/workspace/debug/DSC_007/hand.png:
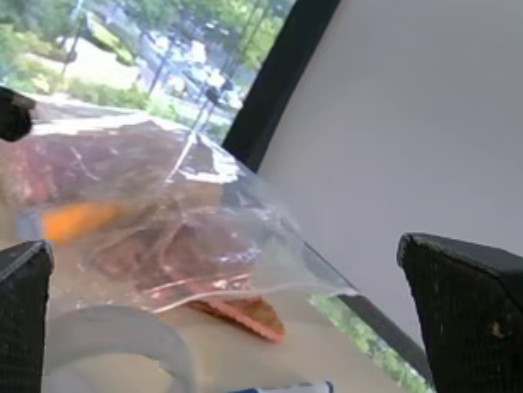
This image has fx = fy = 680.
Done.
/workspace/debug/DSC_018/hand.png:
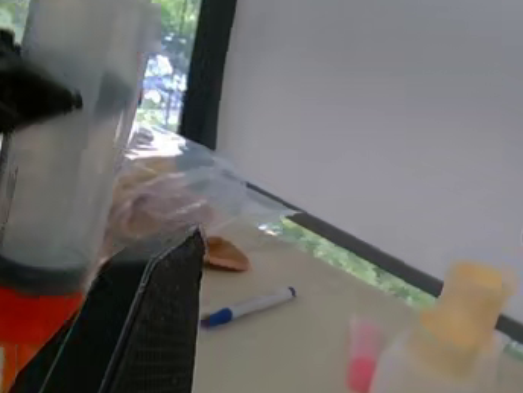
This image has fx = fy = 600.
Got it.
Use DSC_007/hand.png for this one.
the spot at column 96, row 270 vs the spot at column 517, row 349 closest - The spot at column 517, row 349.
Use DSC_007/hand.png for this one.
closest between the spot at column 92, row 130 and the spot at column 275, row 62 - The spot at column 92, row 130.
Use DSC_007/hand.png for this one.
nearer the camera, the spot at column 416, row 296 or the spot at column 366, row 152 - The spot at column 416, row 296.
